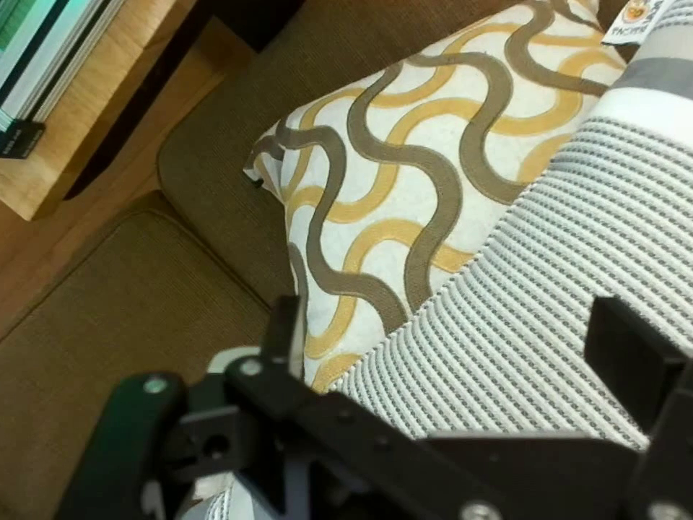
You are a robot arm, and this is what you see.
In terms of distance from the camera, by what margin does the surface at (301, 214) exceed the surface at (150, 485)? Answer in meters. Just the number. 0.459
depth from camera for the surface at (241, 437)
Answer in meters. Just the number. 0.114
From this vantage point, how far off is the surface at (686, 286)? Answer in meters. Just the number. 0.273
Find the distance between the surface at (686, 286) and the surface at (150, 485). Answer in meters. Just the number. 0.280
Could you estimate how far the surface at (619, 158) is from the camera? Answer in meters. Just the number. 0.316
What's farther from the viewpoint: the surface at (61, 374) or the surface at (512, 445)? surface at (61, 374)
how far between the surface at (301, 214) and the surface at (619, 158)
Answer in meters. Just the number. 0.308
